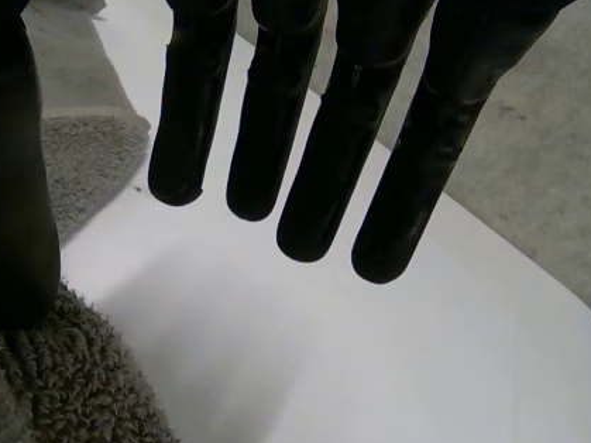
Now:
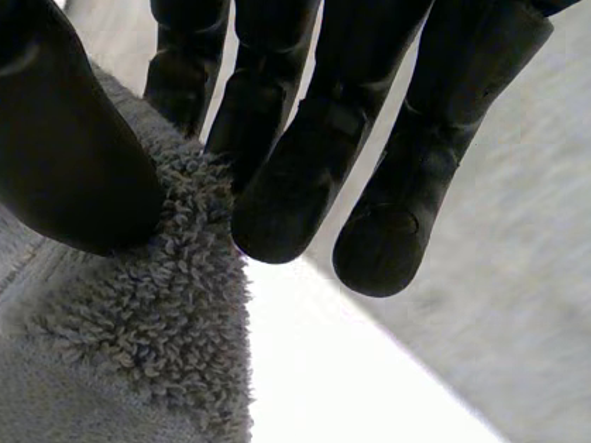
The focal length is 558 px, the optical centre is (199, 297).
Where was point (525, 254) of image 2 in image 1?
out of view
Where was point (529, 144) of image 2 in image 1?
out of view
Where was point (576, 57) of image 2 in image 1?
out of view
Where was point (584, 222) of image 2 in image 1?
out of view
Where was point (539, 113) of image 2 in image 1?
out of view
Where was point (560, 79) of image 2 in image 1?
out of view
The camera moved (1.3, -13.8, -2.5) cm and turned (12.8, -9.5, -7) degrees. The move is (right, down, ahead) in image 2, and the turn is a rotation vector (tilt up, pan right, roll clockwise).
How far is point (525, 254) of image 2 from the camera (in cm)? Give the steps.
Match in image 1: out of view, so can't triangulate
Depth by eye ≈ 60.4 cm
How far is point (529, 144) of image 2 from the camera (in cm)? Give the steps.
Match in image 1: out of view, so can't triangulate
Depth by eye ≈ 58.3 cm
